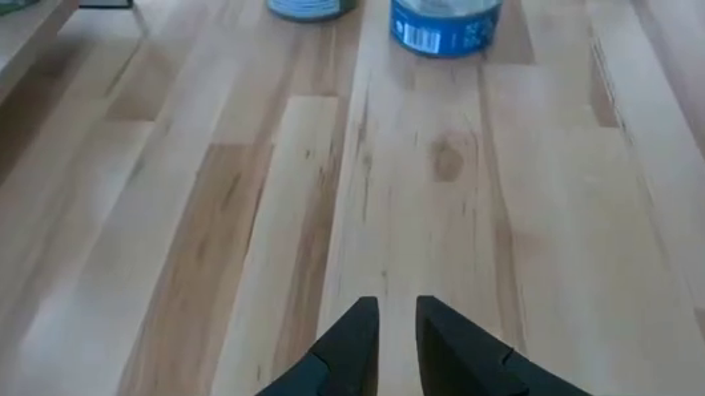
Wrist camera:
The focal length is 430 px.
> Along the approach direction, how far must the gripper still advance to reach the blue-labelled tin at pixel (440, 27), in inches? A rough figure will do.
9
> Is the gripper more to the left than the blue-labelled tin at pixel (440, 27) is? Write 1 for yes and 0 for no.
1
